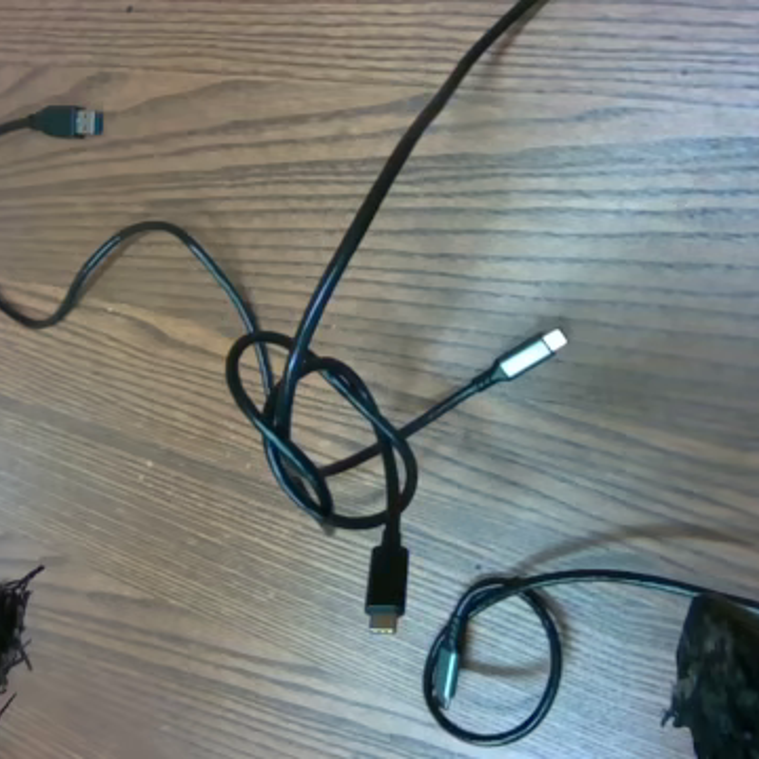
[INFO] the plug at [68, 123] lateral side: Left
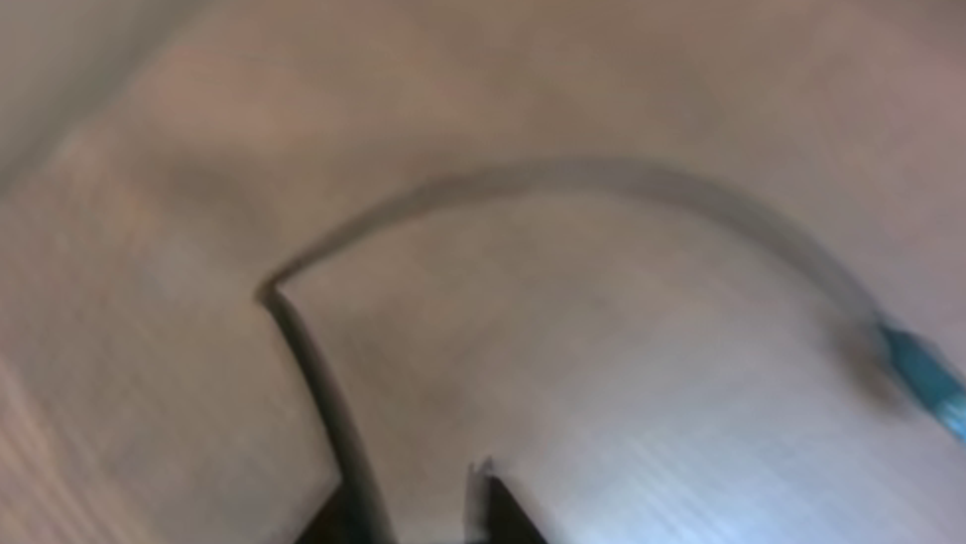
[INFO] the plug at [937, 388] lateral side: Right
